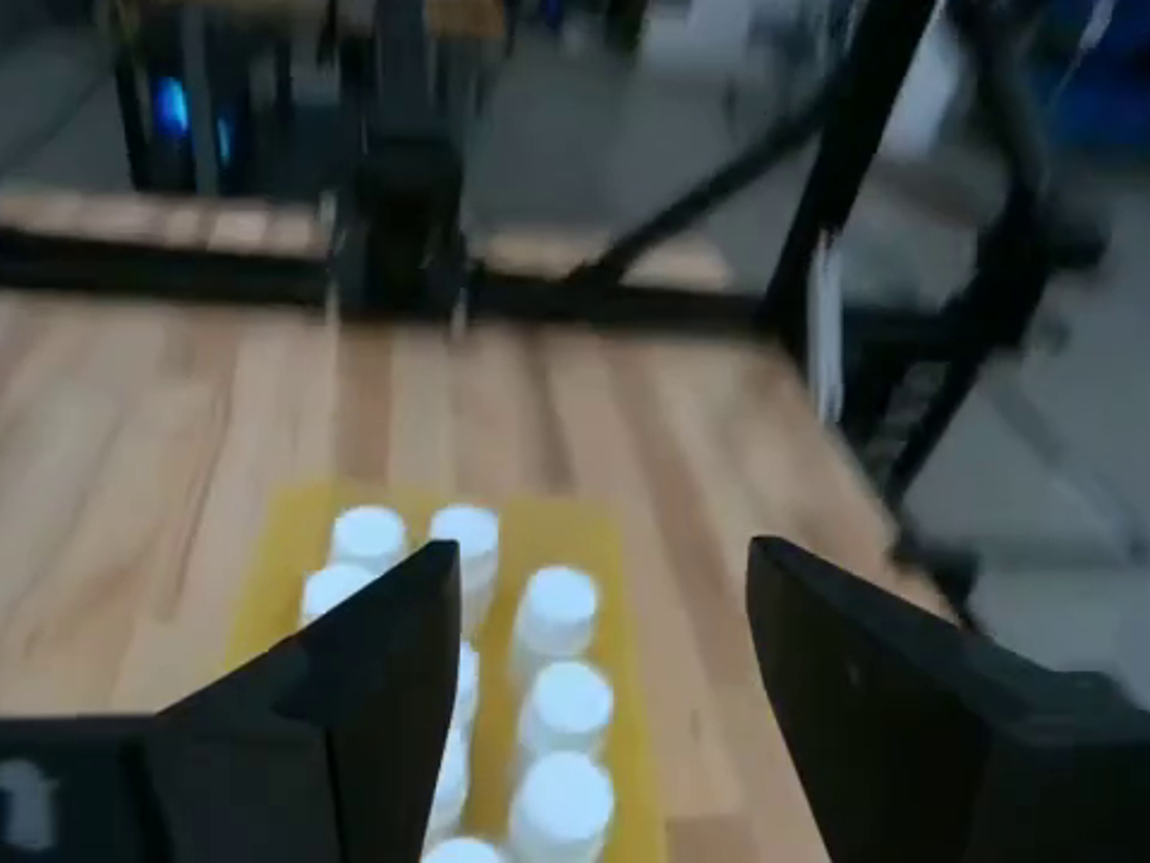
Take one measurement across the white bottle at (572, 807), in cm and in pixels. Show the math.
Real span: about 3.9 cm
Edge pixels: (513, 807), (614, 807)
Span in the image = 614 - 513 = 101 px
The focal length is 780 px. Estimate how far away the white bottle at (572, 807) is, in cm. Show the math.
Distance from the camera = focal length * real span / span in the image = 780 * 3.9 / 101 = 30.1 cm
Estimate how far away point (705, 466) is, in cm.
59.0
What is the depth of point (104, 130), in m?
2.94
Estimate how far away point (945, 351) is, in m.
0.79
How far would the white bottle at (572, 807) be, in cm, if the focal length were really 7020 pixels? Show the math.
Distance from the camera = focal length * real span / span in the image = 7020 * 3.9 / 101 = 271.1 cm
